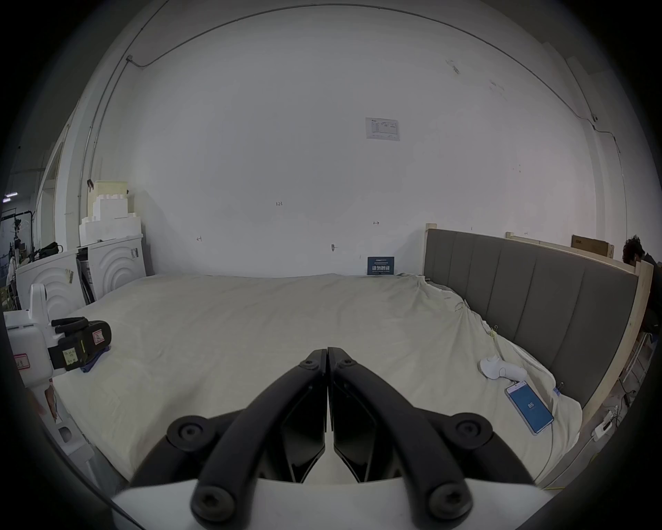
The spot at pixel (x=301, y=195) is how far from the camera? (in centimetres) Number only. 116
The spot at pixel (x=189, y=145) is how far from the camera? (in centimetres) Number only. 105
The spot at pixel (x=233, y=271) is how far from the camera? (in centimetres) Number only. 127
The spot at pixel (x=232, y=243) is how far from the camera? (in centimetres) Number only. 123
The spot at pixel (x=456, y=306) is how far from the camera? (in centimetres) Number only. 64
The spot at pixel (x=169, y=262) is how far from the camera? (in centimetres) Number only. 126
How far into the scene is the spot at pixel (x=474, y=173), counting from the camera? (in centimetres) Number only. 109
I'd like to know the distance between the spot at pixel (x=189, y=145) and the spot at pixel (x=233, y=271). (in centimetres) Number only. 106
